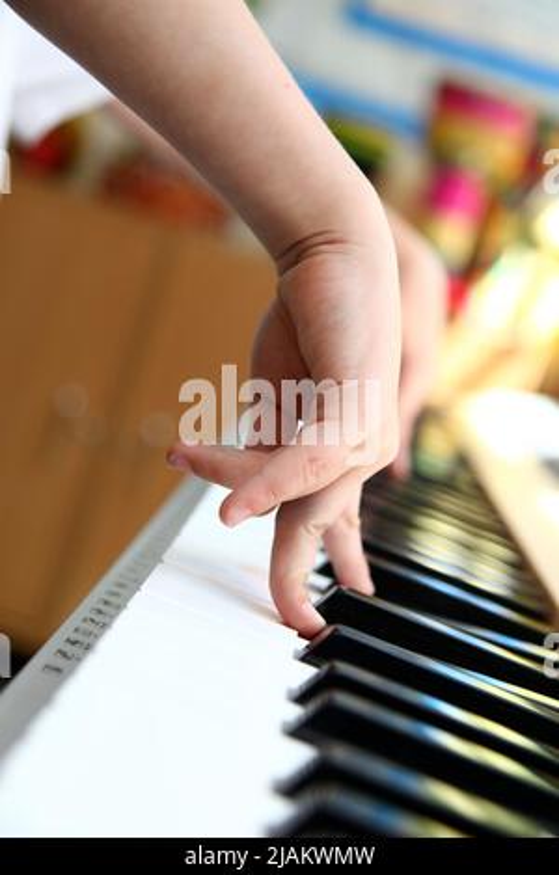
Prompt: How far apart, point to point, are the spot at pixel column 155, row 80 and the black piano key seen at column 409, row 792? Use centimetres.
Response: Around 21.8 cm.

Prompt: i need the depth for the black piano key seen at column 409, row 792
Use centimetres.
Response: Around 44.6 cm.

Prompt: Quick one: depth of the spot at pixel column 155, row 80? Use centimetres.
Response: Around 50.4 cm.

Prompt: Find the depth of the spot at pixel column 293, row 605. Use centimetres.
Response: Around 53.6 cm.

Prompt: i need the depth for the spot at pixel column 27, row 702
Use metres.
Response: Around 0.463 m.

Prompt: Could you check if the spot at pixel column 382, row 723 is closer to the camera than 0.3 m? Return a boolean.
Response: False

